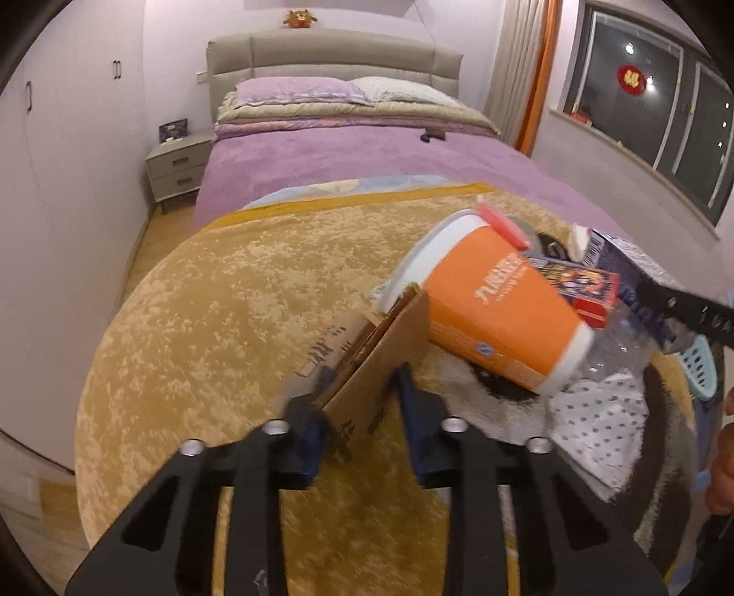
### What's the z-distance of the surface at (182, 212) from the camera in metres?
approx. 1.485 m

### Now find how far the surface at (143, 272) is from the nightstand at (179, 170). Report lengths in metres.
approx. 0.720 m

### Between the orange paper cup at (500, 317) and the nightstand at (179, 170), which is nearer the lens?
the orange paper cup

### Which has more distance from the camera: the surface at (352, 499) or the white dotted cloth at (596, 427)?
the white dotted cloth at (596, 427)

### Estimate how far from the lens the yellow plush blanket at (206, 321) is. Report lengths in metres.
approx. 0.153 m

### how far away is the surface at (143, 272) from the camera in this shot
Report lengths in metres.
approx. 1.122 m

